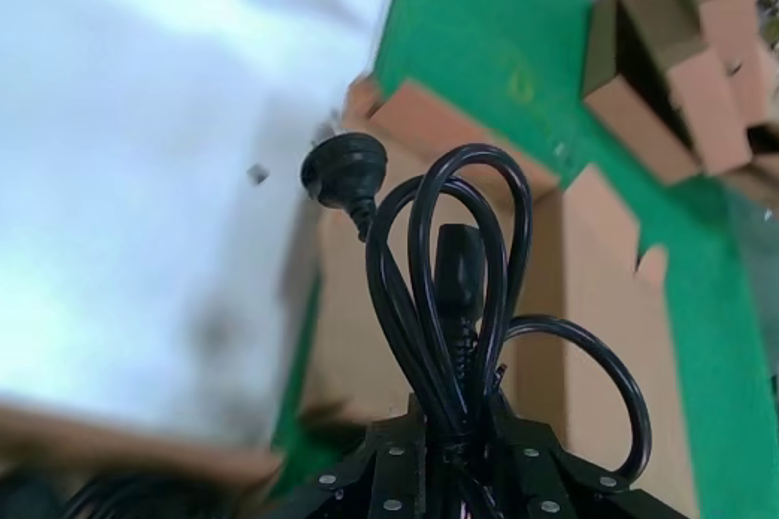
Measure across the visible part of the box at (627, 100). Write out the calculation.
True size ≈ 24.2 cm
Opposite edges: (590, 27), (670, 184)
Apparent size = √((670 − 590)² + (184 − 27)²) = 176 px
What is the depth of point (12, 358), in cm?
27.5
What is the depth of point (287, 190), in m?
0.41
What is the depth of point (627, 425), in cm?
45.3
